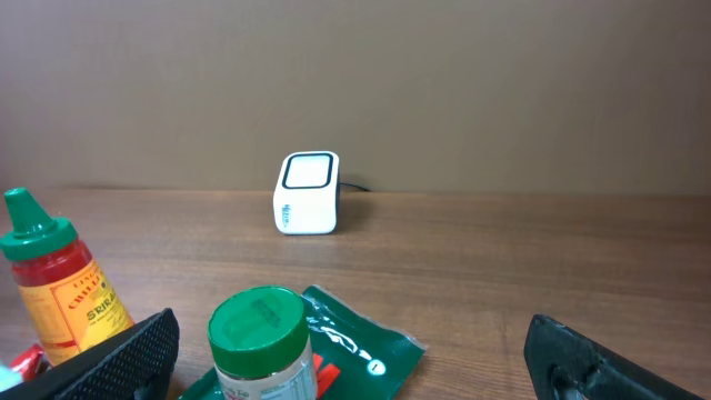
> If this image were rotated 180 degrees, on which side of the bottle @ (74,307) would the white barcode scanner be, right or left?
Left.
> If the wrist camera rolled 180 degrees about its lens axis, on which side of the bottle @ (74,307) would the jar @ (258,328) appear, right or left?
Left.
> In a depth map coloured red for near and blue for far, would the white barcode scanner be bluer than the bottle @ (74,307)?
Yes.
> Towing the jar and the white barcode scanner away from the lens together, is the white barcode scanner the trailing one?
No.
